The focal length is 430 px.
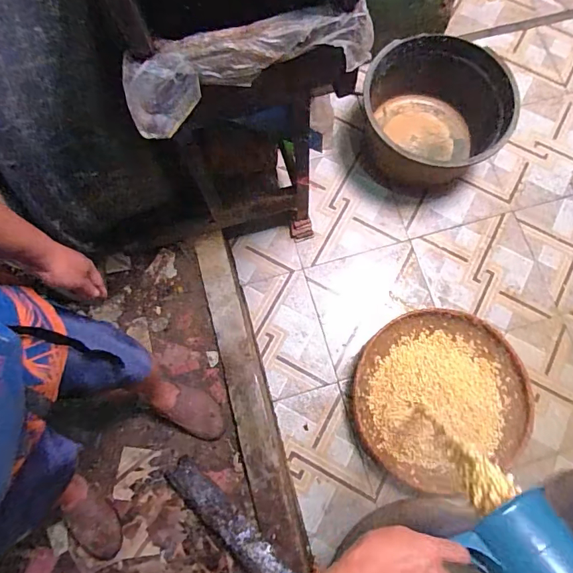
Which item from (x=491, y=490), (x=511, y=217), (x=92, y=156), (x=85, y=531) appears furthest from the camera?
(x=511, y=217)

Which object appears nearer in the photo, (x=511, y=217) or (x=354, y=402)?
(x=354, y=402)

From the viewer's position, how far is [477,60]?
4.818 ft

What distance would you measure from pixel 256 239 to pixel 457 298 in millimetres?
729

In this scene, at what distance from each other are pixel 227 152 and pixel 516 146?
114.8cm

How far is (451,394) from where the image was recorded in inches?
51.13

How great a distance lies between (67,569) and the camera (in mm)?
1158

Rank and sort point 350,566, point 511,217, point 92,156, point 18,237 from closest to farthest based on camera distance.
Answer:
point 350,566
point 18,237
point 92,156
point 511,217

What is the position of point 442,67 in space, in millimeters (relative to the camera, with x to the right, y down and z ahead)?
(561, -790, 1530)

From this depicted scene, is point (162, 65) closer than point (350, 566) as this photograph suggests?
No

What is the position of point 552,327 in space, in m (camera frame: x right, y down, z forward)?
(0.901, 0.140, 1.441)

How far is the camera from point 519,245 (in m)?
1.534

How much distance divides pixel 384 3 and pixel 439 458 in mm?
1538

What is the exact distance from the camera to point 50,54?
0.865 m

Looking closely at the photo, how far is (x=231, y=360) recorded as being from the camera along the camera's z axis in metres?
1.263

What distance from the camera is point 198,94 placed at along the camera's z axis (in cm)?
70.3

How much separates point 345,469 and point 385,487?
12.6 centimetres

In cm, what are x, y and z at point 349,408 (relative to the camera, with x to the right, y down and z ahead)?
(20.1, 38.8, 137.7)

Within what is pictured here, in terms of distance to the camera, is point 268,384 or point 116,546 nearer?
point 116,546

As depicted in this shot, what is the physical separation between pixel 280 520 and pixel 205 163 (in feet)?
3.178

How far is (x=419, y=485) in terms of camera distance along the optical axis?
1260 millimetres

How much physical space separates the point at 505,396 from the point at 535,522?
0.959 m

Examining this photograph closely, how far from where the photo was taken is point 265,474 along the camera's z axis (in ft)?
3.873
